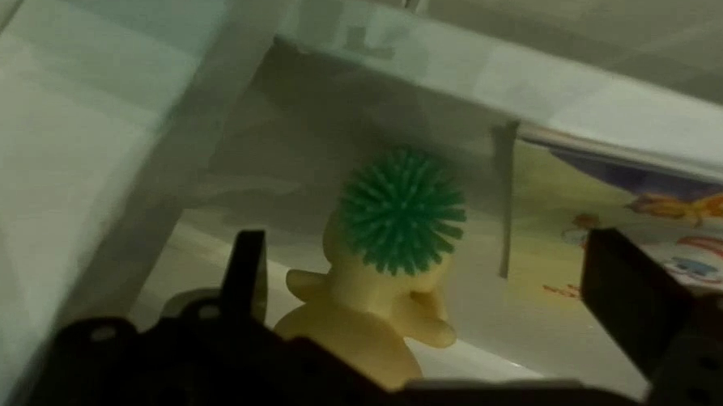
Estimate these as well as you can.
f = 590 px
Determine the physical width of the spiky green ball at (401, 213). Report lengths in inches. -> 1.5 in
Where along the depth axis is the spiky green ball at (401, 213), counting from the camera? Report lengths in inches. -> 7.2 in
